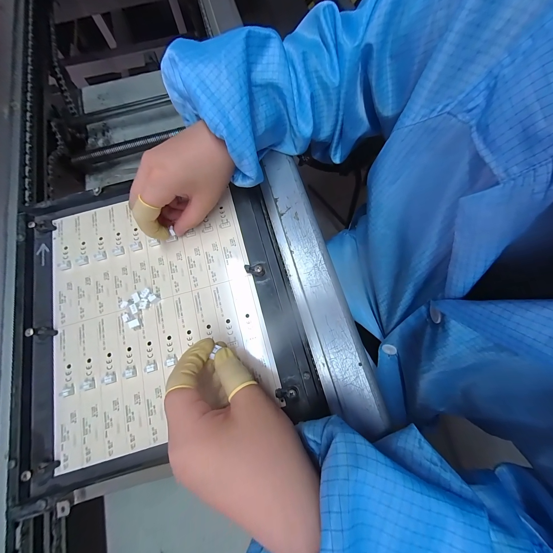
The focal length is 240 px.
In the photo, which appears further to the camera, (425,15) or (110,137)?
(110,137)

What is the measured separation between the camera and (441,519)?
0.117m

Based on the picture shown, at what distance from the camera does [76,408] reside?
0.727 feet

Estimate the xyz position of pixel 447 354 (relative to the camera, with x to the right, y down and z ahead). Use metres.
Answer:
(0.163, 0.074, 0.227)

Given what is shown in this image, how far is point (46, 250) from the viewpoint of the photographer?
0.885 ft

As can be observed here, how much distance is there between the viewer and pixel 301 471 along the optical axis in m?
0.130

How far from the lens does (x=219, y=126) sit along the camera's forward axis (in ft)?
0.617

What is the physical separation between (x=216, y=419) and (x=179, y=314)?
0.432ft

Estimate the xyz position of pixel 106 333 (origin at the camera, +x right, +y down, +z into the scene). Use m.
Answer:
(-0.172, 0.058, 0.240)

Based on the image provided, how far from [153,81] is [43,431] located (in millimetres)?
603

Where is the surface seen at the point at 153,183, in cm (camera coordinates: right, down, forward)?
(-10.4, -7.9, 20.1)

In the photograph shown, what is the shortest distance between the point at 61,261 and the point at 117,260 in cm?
6.2

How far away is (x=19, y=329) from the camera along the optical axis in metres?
0.241

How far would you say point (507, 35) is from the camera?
15.7 cm

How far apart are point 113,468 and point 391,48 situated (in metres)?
0.454

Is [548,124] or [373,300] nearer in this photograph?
[548,124]

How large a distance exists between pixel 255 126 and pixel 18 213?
0.287 metres

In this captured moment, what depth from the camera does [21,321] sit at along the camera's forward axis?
244mm

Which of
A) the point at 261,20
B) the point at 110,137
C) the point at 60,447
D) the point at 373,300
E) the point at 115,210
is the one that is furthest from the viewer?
the point at 261,20

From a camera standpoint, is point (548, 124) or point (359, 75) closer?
point (548, 124)

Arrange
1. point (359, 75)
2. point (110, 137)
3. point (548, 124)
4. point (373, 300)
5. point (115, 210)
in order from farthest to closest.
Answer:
point (110, 137), point (373, 300), point (115, 210), point (359, 75), point (548, 124)

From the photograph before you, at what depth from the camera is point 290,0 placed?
1436 mm

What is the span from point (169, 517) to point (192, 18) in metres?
1.159
